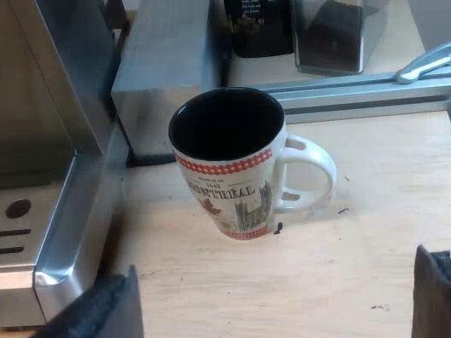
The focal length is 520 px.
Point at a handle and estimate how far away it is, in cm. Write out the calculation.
Position in the image: (299, 149)
Edge pixels: (278, 172), (336, 176)
Size in pixels = √((336 - 278)² + (176 - 172)²) = 58 px
True size ≈ 4.2 cm
Distance = focal length × true size / size in pixels = 520 × 4.2 / 58 = 37.7 cm
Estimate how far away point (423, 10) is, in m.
1.23
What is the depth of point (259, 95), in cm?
38.3
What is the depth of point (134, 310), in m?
0.10
